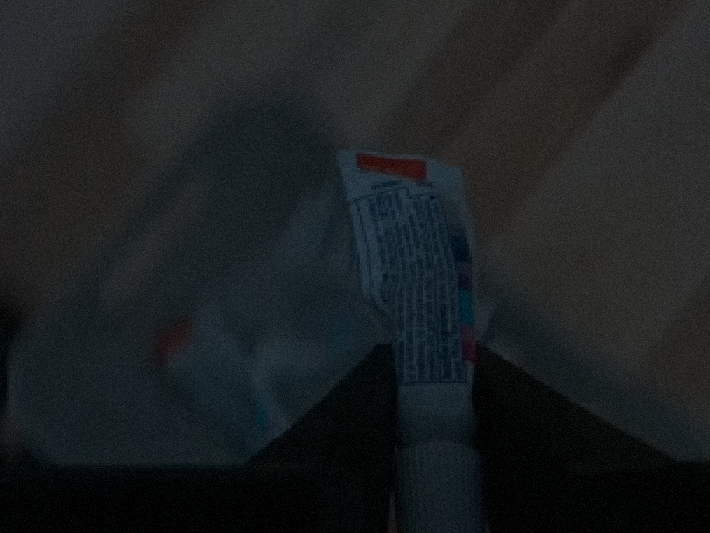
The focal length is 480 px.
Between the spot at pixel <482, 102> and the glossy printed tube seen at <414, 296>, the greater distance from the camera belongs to the spot at pixel <482, 102>.
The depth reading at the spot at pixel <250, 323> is 23.0 centimetres.
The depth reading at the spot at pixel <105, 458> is 23.2 centimetres.
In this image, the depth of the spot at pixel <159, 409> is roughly 23.2 centimetres.
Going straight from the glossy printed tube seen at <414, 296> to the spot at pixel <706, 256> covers 19.3 centimetres.
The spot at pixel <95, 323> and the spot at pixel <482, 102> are 21.5 centimetres apart.
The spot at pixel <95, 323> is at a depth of 23.9 centimetres.
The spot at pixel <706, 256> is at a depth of 21.5 centimetres.
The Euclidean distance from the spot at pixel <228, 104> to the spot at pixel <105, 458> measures 17.9 centimetres.
